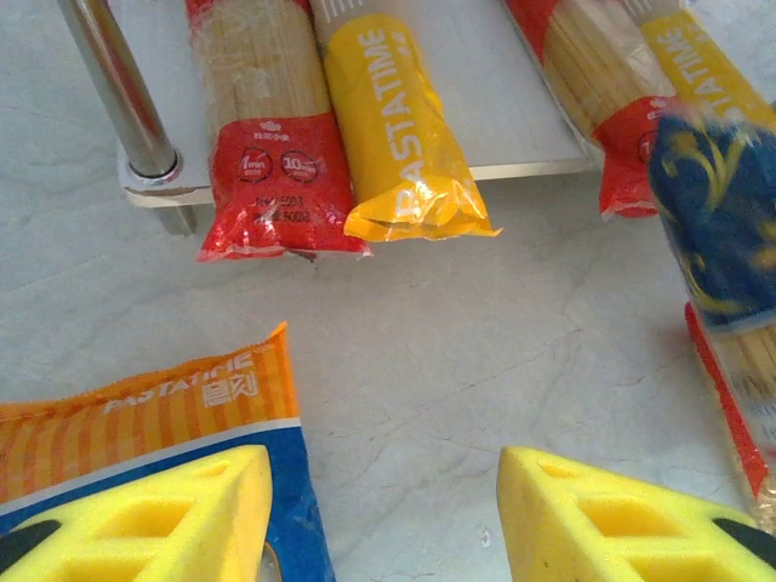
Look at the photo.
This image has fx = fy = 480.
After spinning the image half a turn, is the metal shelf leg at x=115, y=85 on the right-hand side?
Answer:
Yes.
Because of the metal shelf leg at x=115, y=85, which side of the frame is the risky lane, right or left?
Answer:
Left.
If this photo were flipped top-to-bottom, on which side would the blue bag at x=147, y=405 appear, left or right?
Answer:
Left.
